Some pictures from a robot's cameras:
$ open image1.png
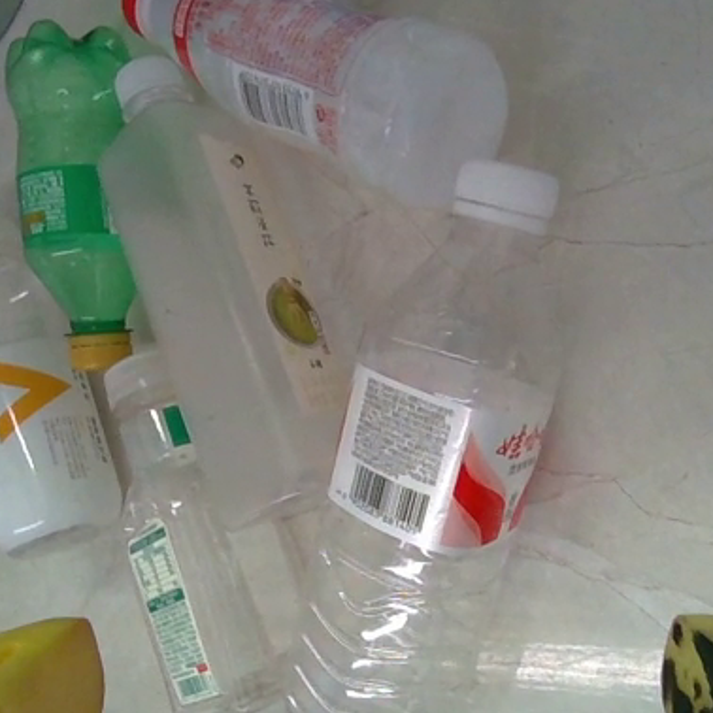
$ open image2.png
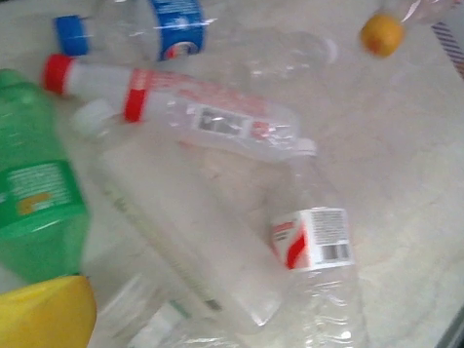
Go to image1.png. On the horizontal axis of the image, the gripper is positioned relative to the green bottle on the right.
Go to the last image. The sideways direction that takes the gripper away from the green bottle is right.
